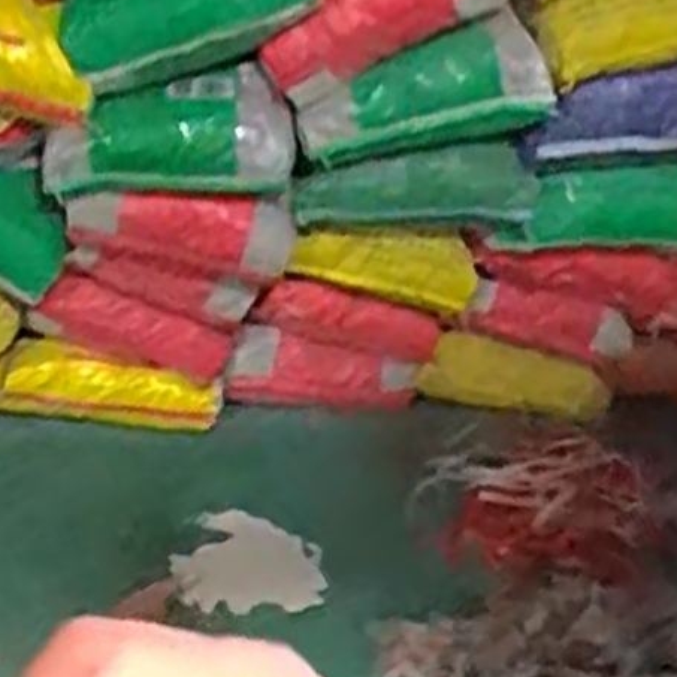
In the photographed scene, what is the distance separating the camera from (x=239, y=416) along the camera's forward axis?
218.0 centimetres

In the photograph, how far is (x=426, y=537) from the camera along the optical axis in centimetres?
203.5

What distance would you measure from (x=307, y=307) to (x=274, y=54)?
19.64 inches

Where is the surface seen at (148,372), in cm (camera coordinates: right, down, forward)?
(-33.7, 6.1, 206.4)

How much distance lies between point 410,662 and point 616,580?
398mm

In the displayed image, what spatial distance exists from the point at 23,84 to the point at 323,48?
44.8cm

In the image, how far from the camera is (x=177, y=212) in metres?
1.806

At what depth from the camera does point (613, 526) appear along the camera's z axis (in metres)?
1.900

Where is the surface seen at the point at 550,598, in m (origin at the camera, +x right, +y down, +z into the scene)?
(0.313, 0.386, 1.771)

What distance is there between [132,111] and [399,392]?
2.548 ft

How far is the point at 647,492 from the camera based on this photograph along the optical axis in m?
2.051

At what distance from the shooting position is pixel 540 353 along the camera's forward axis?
86.46 inches

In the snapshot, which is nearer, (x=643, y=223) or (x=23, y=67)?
(x=23, y=67)

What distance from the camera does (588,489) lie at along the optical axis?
1972mm

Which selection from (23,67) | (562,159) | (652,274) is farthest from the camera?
(652,274)

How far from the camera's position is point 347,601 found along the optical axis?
1741 millimetres

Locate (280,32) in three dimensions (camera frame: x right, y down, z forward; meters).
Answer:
(-0.083, -0.432, 1.651)

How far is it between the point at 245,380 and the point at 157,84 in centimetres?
64.3

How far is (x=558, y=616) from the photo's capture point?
1.740 metres

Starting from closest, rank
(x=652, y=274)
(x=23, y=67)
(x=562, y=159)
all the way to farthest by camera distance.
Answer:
(x=23, y=67) → (x=562, y=159) → (x=652, y=274)

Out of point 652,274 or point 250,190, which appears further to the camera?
point 652,274

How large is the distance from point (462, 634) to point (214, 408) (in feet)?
2.278
